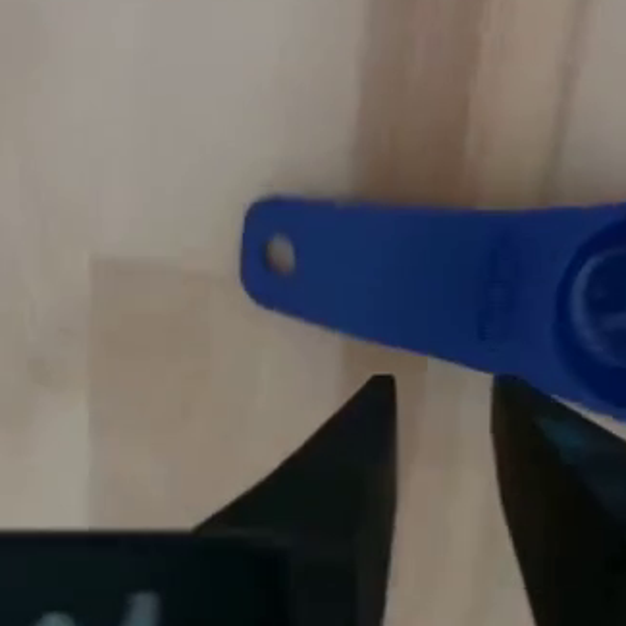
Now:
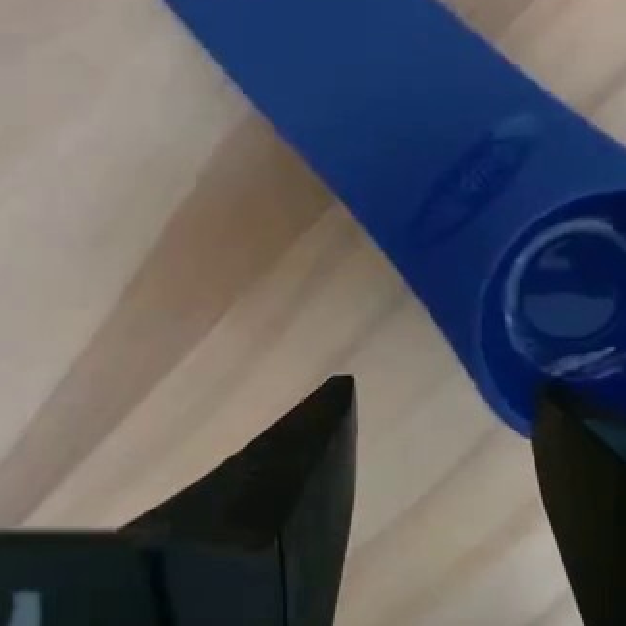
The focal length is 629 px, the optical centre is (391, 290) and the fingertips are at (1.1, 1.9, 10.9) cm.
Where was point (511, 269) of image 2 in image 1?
[572, 310]
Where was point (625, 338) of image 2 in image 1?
out of view
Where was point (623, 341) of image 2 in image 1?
out of view
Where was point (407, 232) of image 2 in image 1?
[480, 346]
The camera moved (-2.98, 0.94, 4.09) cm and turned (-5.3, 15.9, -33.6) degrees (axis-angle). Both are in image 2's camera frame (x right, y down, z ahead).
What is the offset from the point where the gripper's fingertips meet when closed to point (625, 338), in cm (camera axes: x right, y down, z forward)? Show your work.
In image 1: out of view, so can't triangulate
Depth by eye: about 11.5 cm
Right of the camera = (x - centre x) * depth / focal length = (625 - 391) * 11.5 / 629 = 4.3 cm
Down from the camera = (y - centre y) * depth / focal length = (338 - 290) * 11.5 / 629 = 0.9 cm
Offset = (right, down, depth) - fingertips = (4.3, 0.9, 11.5) - (1.1, 1.9, 10.9) = (3.2, -1.0, 0.6) cm
If I closed now, would that point be between the fingertips? maybe
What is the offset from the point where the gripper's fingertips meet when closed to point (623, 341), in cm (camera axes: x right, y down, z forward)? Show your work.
In image 1: out of view, so can't triangulate
Depth by eye: about 11.5 cm
Right of the camera = (x - centre x) * depth / focal length = (623 - 391) * 11.5 / 629 = 4.2 cm
Down from the camera = (y - centre y) * depth / focal length = (341 - 290) * 11.5 / 629 = 0.9 cm
Offset = (right, down, depth) - fingertips = (4.2, 0.9, 11.5) - (1.1, 1.9, 10.9) = (3.1, -1.0, 0.6) cm
If I closed now, would that point be between the fingertips? maybe
